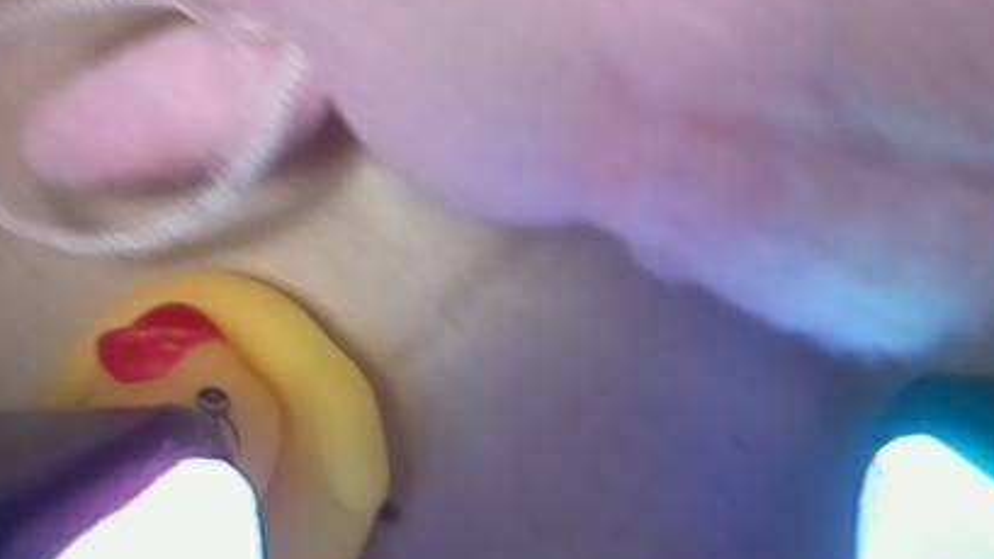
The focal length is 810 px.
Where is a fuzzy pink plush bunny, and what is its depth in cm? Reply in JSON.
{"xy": [893, 15], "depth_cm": 4.0}
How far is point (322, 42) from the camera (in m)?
0.056
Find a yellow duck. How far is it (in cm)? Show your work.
Pixel: (217, 343)
Opposite edges: (120, 303), (361, 552)
Span in pixels = √((361 - 120)² + (552 - 303)²) = 347 px
Real span ≈ 3.3 cm
Depth = focal length · real span / span in pixels = 810 · 3.3 / 347 = 7.7 cm
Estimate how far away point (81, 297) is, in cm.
7.6
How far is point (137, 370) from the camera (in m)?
0.072
